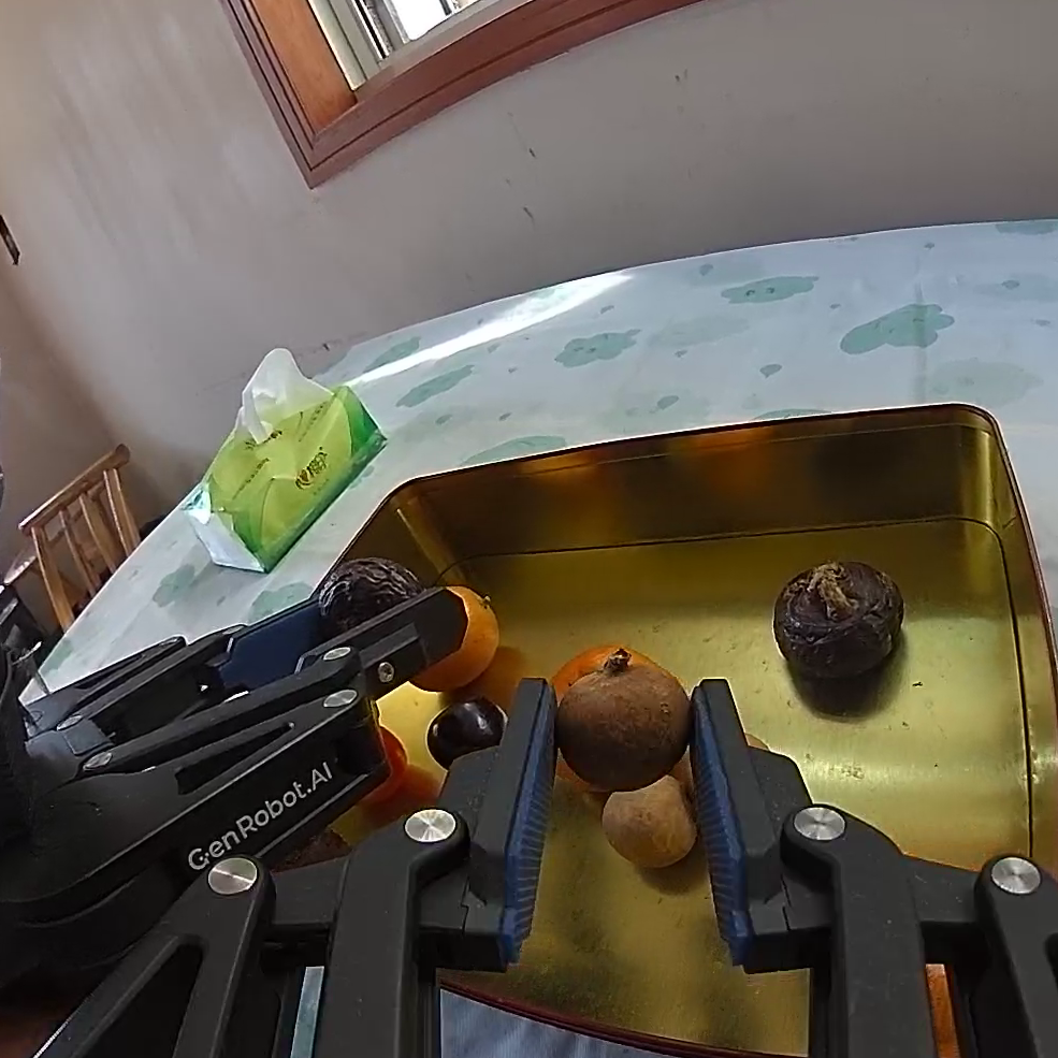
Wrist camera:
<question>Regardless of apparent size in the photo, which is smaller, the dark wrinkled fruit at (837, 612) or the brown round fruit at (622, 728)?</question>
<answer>The brown round fruit</answer>
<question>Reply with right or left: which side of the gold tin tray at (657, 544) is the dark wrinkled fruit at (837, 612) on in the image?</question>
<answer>Right</answer>
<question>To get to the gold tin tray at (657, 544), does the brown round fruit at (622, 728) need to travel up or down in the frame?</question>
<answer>Up</answer>
